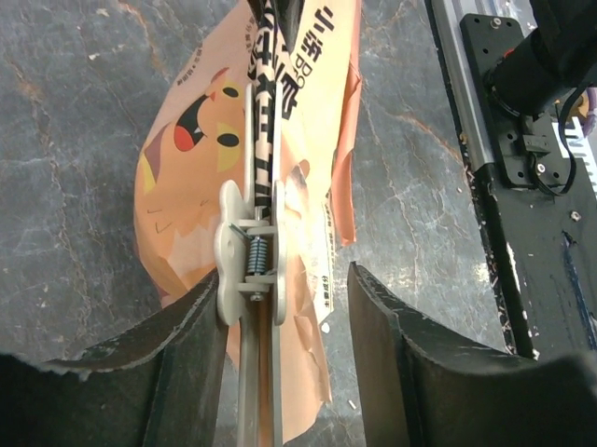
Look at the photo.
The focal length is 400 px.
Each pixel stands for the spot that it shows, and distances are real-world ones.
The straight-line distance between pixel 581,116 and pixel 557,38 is 16 cm.
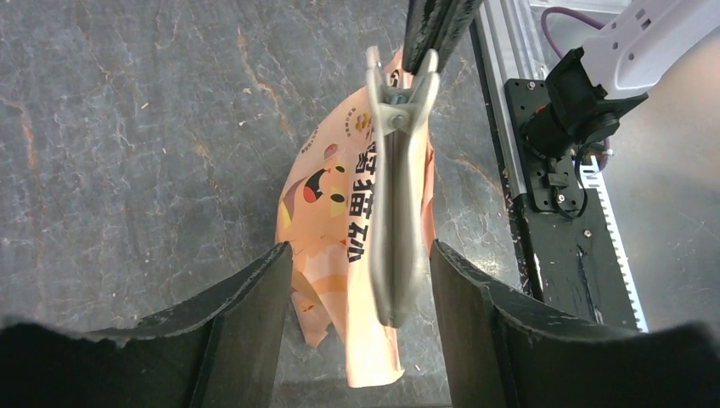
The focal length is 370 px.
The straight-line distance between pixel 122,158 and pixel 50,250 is 11 cm.
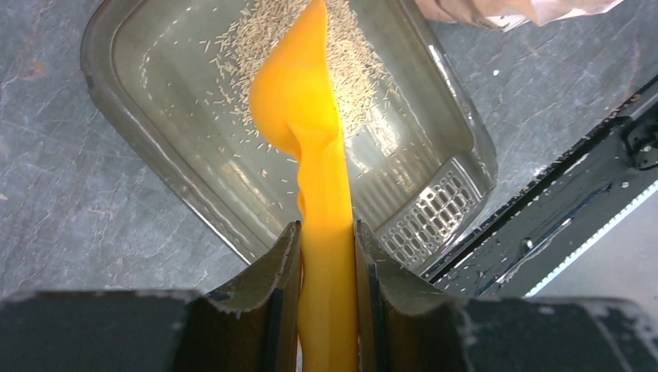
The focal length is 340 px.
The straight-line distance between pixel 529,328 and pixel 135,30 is 35 cm.
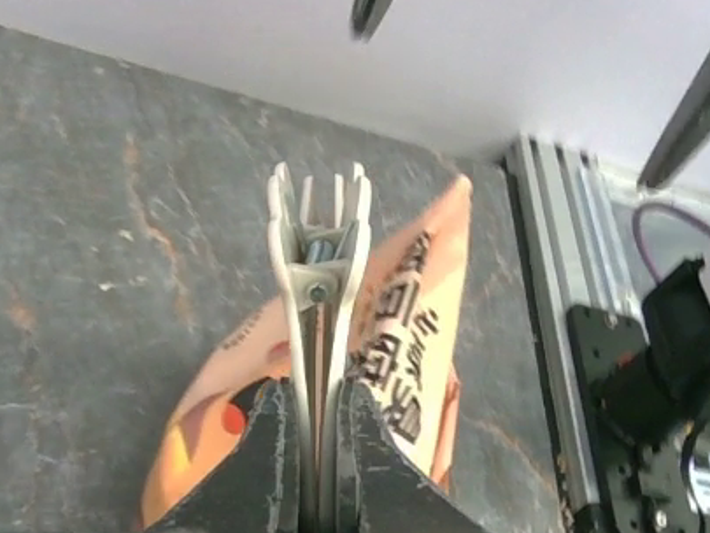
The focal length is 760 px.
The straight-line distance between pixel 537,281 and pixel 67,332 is 39 cm.
